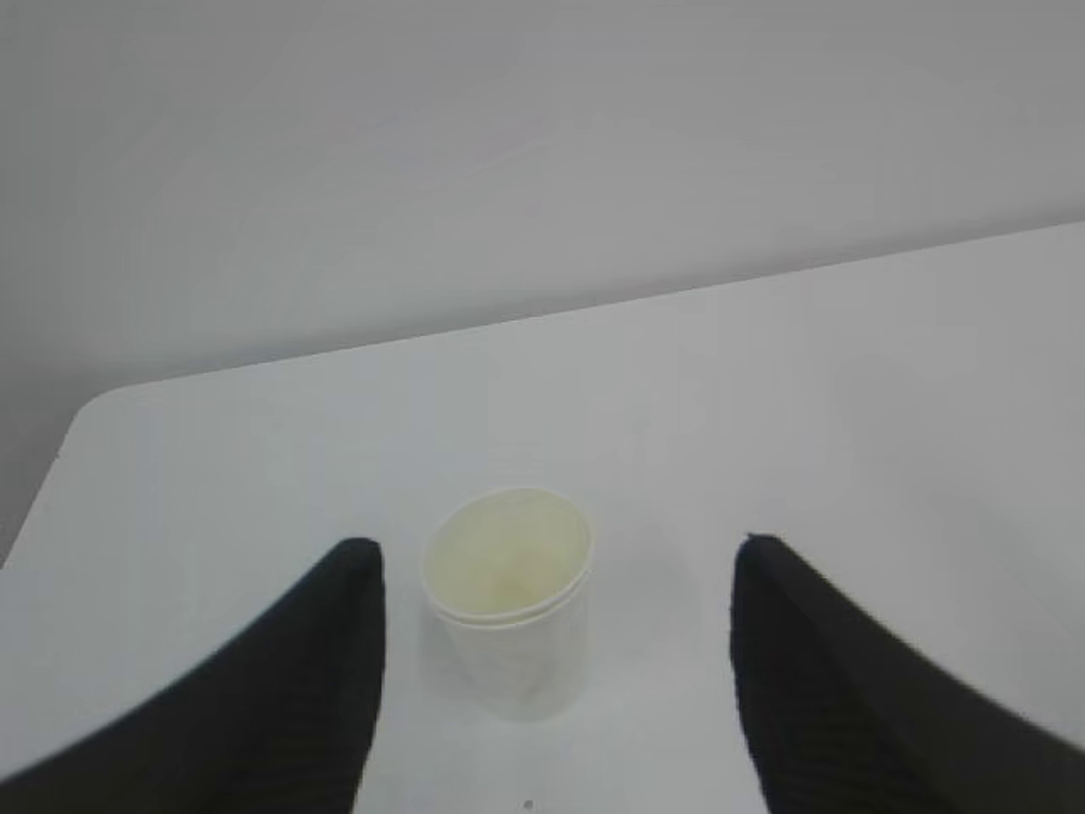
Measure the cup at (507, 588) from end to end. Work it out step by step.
True size ≈ 10.2 cm
Opposite edges: (507, 490), (507, 718)
Apparent size = 718 − 490 = 228 px
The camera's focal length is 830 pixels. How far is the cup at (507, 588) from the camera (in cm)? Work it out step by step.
Depth = focal length × true size ÷ apparent size = 830 × 10.2 ÷ 228 = 37.1 cm
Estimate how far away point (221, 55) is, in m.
0.509
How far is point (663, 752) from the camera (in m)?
0.364
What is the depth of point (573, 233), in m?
0.626
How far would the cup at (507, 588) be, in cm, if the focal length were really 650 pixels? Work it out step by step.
Depth = focal length × true size ÷ apparent size = 650 × 10.2 ÷ 228 = 29.1 cm
